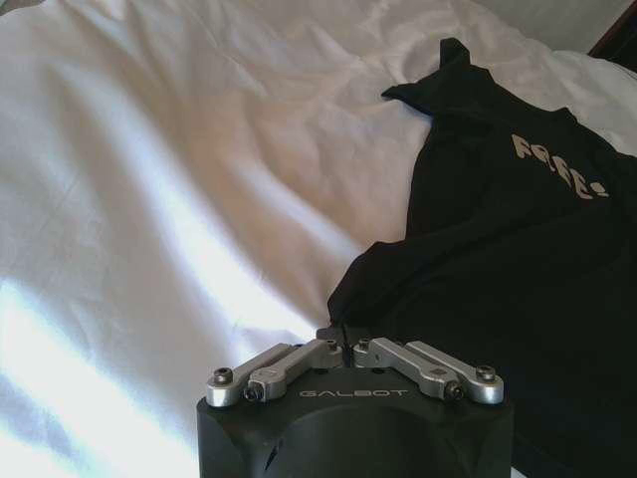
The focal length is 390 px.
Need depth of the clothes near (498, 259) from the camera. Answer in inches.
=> 13.6 in.
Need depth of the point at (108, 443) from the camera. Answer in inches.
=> 7.0 in.
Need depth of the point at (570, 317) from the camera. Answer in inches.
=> 13.8 in.
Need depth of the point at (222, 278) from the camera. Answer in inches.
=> 8.9 in.
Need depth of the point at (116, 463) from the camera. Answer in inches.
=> 7.0 in.
